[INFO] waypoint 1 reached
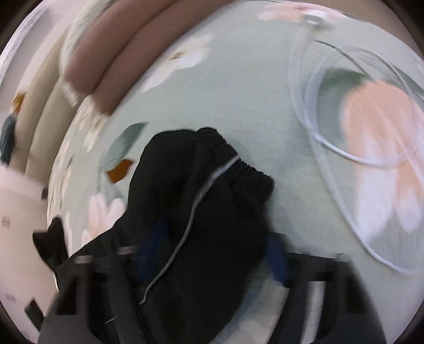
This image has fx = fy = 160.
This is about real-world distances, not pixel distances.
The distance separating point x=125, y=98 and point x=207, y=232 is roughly 0.423 meters.
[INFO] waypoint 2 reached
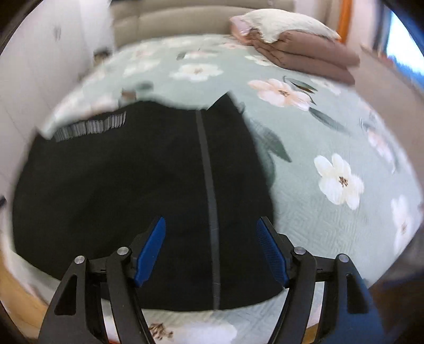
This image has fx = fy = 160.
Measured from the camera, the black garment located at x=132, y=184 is 0.228 meters away.
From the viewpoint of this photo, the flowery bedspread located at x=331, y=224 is 0.220 meters away.
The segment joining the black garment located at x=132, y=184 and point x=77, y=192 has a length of 0.110 meters.
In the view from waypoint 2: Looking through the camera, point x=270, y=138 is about 0.325 meters away.
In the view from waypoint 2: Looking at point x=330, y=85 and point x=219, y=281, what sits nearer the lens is point x=219, y=281.
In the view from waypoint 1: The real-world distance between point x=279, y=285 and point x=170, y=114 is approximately 0.248 meters.
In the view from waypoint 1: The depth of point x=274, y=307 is 0.094 meters.
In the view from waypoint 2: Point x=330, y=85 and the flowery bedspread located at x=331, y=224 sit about 0.809 meters from each other.
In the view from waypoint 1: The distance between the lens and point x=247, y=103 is 0.165 meters.
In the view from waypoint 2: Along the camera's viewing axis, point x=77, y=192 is 0.206 meters out.
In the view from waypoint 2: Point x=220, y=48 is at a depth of 0.773 meters.
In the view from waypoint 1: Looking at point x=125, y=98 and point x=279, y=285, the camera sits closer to point x=279, y=285.
